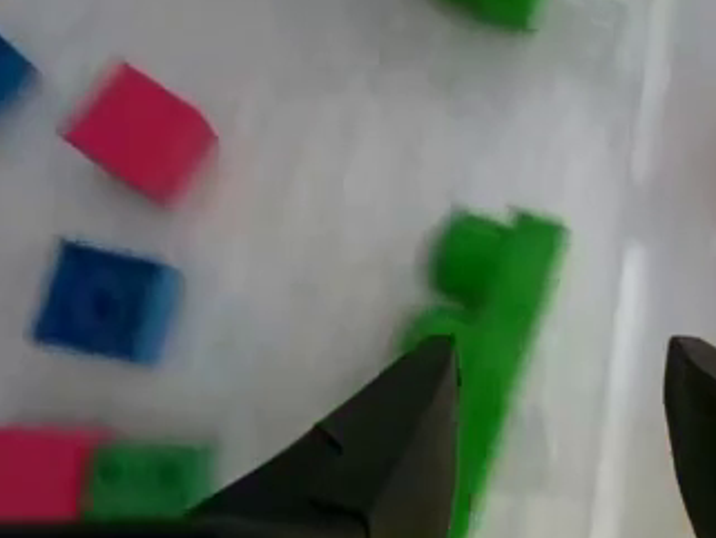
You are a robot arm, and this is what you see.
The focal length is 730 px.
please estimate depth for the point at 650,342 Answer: The depth is 244 mm.
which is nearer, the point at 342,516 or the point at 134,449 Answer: Going with the point at 342,516.
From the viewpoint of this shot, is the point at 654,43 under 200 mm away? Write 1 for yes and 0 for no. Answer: 0
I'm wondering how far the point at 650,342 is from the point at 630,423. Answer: Just about 29 mm.
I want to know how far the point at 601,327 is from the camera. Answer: Approximately 245 mm.
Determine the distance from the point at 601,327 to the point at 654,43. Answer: Just about 112 mm.
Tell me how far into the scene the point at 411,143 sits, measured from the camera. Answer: Roughly 258 mm.
